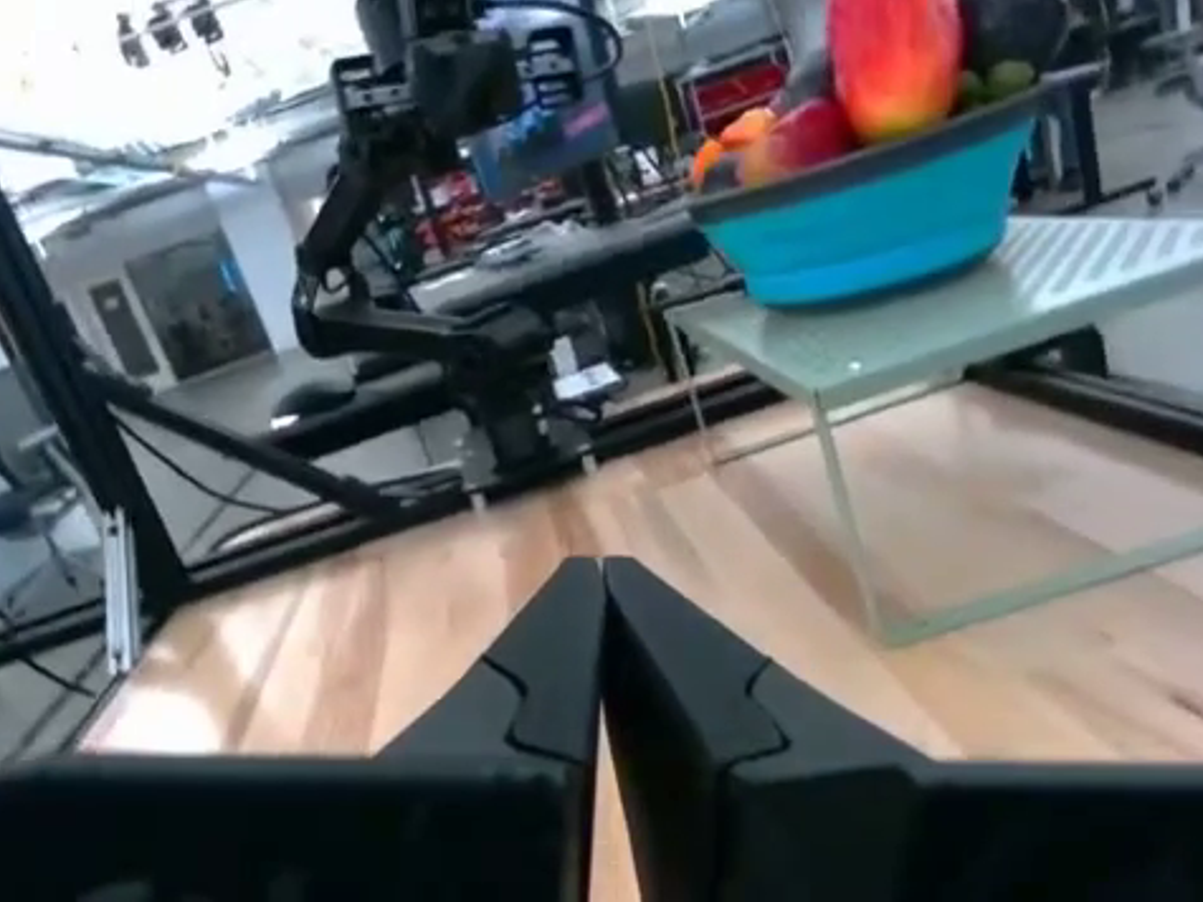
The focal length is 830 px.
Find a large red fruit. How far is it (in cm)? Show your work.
Location: (890, 26)
Endpoints: (834, 65), (958, 65)
Size in the image = 958 - 834 = 124 px
Physical size: about 5.5 cm
Depth = focal length * physical size / size in the image = 830 * 5.5 / 124 = 36.8 cm
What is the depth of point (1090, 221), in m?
0.462
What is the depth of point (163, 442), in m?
0.747
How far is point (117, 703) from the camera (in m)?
0.618
